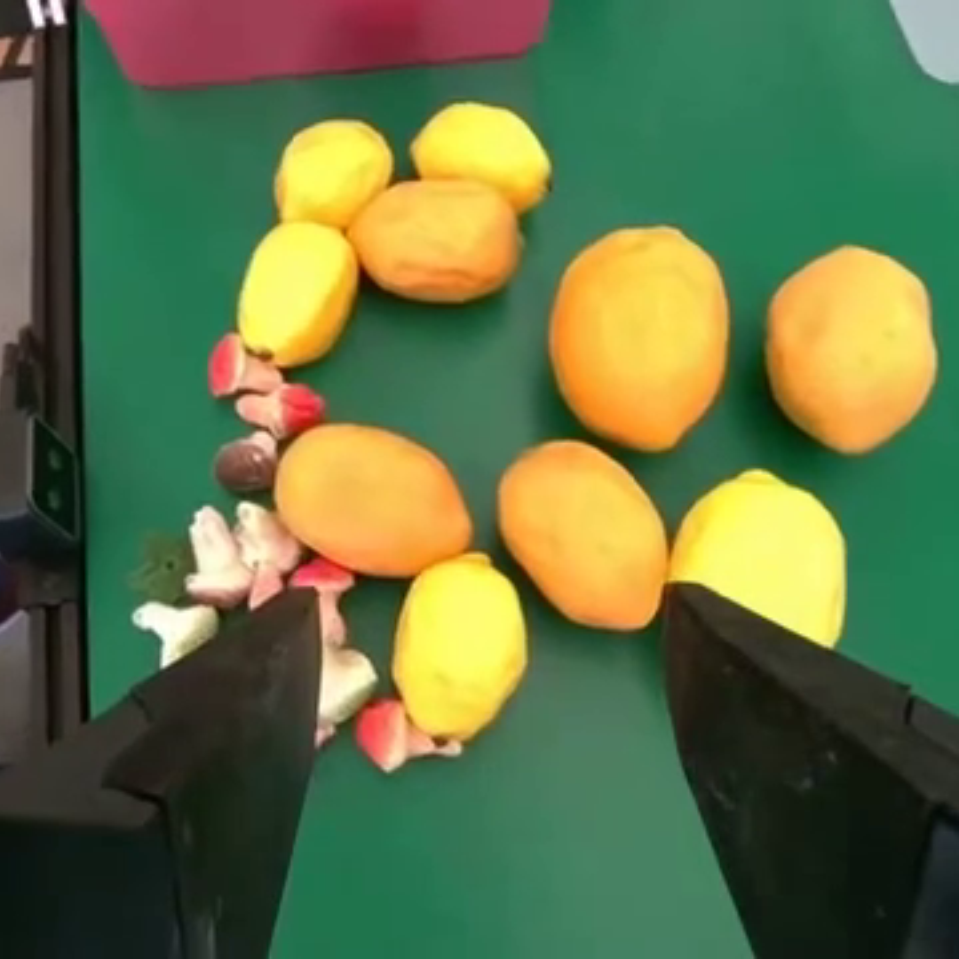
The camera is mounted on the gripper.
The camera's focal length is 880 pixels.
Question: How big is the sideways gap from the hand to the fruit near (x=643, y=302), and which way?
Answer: Right: 8.2 centimetres

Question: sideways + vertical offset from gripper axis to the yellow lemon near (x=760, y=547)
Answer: Right: 11.8 centimetres / down: 8.3 centimetres

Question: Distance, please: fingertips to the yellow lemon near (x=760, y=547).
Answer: 24.6 centimetres

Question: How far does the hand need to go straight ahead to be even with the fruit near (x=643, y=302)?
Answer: 26.3 centimetres

